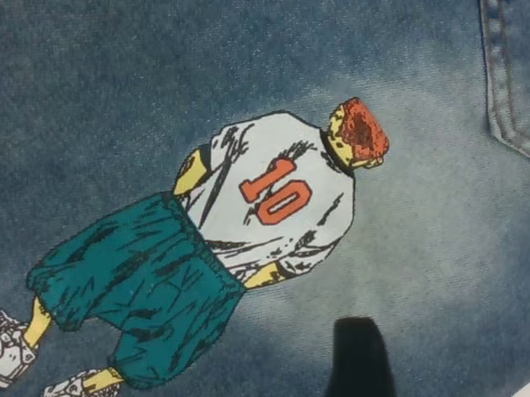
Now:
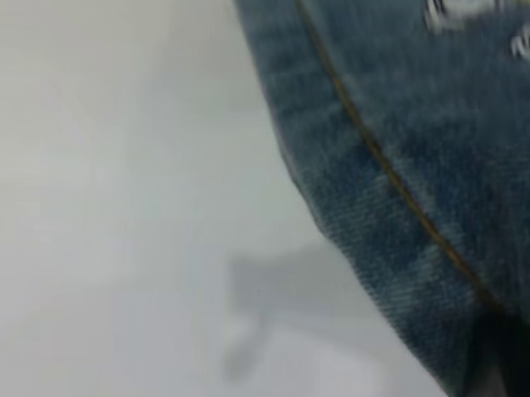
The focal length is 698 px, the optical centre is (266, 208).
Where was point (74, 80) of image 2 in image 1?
out of view
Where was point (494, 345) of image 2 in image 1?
on the gripper
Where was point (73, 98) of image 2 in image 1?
out of view
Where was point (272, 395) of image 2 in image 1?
out of view
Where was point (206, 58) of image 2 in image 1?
out of view
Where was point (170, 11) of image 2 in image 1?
out of view
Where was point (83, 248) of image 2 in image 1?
out of view
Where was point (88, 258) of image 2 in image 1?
out of view
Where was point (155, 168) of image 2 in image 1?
out of view
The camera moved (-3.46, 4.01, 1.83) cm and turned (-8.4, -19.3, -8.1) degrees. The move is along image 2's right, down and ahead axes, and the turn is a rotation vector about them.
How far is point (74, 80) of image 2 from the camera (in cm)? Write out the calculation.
Same point in image 1: out of view, so can't triangulate
Depth ~ 29.1 cm
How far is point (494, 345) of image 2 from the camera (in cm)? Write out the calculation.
Same point in image 1: it moves with the camera, so can't triangulate
Depth ~ 11.3 cm
